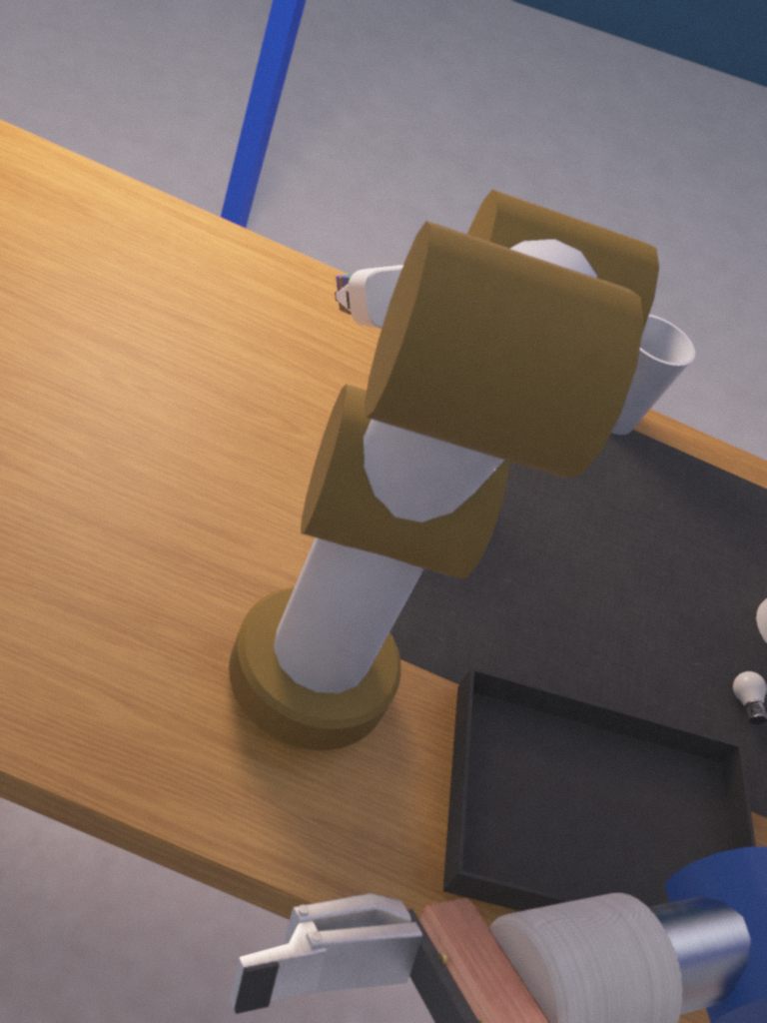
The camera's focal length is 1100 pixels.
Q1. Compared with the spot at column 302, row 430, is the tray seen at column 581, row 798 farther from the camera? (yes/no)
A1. No

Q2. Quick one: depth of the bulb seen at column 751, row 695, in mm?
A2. About 835 millimetres

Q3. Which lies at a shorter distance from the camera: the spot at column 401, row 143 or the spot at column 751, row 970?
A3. The spot at column 751, row 970

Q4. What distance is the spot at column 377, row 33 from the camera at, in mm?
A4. About 3185 millimetres

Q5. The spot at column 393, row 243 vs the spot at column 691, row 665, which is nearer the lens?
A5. The spot at column 691, row 665

